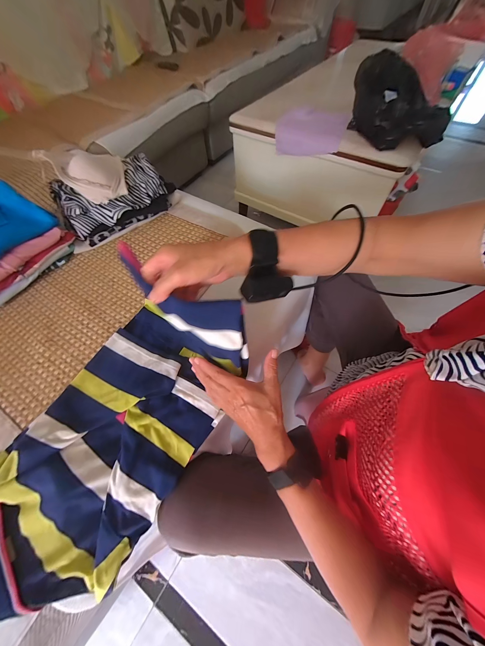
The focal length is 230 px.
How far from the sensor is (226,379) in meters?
0.334

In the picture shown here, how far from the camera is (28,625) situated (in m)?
0.265

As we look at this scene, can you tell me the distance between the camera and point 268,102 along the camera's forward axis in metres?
1.080

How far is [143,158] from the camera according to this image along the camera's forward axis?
60.3 centimetres

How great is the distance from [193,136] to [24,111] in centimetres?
76.3

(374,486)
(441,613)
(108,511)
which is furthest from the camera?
(108,511)

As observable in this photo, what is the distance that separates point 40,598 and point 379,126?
1199 millimetres

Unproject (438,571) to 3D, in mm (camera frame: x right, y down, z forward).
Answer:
(173, 220, 200)

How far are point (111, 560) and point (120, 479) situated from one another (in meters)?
0.087

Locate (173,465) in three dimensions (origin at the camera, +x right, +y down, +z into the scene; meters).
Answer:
(-0.103, 0.213, 0.336)

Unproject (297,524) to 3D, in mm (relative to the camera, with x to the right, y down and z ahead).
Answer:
(69, 250, 280)

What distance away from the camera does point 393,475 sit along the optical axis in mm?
236

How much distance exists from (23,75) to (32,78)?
0.103 feet

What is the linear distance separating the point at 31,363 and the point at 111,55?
1.757 metres

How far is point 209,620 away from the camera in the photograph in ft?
1.779

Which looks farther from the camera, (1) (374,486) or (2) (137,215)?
(2) (137,215)

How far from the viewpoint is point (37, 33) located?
985 millimetres

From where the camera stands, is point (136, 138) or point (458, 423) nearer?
point (458, 423)

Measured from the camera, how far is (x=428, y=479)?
7.87 inches

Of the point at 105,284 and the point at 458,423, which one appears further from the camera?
the point at 105,284

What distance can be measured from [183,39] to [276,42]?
0.606 metres

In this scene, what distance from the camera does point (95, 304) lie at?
475 mm

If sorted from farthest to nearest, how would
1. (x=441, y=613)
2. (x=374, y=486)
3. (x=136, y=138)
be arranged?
1. (x=136, y=138)
2. (x=374, y=486)
3. (x=441, y=613)
